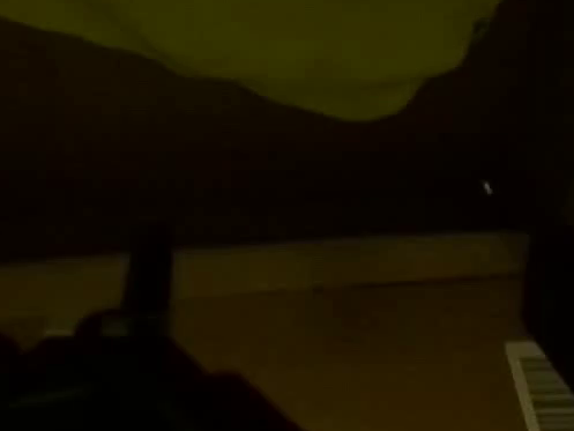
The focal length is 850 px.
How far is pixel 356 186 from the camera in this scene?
0.459 m

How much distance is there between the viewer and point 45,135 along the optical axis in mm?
398

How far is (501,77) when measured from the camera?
1.413 feet

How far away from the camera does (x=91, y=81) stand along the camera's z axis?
0.383m

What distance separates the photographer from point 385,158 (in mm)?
449

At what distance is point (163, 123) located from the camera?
407mm

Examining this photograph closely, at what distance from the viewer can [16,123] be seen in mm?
391

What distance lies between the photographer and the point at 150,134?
41.0 cm
